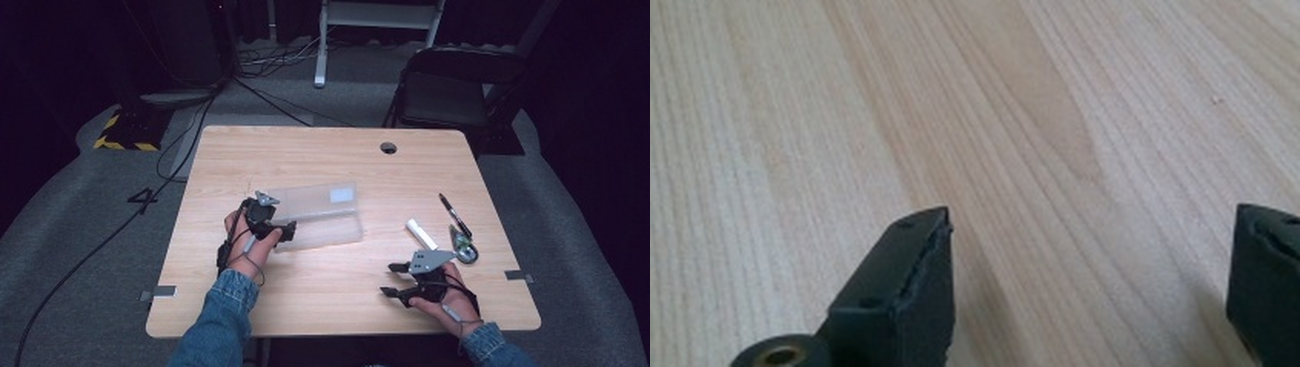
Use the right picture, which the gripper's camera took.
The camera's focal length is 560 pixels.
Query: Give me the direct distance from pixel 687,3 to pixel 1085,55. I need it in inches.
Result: 4.5
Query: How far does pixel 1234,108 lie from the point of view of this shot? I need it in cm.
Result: 12.8
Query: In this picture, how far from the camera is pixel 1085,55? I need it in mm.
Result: 143
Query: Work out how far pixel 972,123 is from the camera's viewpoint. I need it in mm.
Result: 134
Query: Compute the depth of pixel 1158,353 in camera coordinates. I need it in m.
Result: 0.098
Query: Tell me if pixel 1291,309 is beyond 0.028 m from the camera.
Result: yes
